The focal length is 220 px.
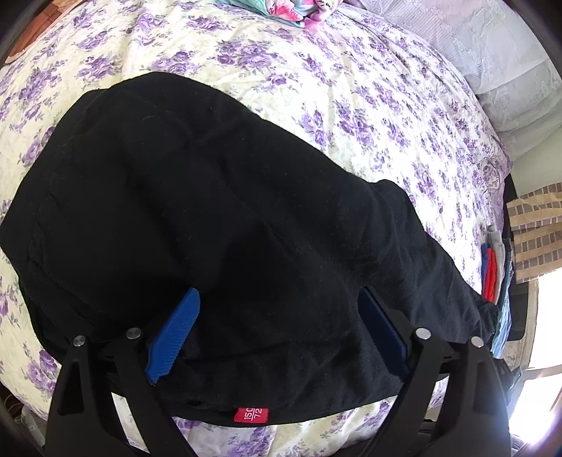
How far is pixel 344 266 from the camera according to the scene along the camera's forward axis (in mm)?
140

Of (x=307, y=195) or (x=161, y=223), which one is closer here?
(x=161, y=223)

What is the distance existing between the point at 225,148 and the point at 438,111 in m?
0.690

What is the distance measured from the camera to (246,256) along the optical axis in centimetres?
11.2

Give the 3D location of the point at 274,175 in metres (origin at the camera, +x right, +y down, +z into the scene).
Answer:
(-0.002, -0.030, 0.114)

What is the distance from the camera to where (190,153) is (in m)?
0.092

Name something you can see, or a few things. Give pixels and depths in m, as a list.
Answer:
- red size tag (250, 414): 0.094 m
- black pants (210, 210): 0.100 m
- floral bedspread (351, 88): 0.247 m

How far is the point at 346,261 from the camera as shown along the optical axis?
13.9cm

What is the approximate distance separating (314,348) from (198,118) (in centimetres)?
14.8

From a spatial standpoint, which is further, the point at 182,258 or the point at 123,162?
the point at 182,258

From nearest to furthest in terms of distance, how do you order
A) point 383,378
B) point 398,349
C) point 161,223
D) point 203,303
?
point 398,349 < point 161,223 < point 203,303 < point 383,378

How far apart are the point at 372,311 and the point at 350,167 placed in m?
0.159

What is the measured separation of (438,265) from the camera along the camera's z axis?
0.221m

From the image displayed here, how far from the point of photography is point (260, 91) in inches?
6.49

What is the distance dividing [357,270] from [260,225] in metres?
0.078

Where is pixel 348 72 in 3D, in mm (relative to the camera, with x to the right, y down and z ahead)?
(109, -247, 257)

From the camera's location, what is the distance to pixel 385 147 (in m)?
0.249

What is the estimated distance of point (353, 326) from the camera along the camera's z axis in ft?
0.437
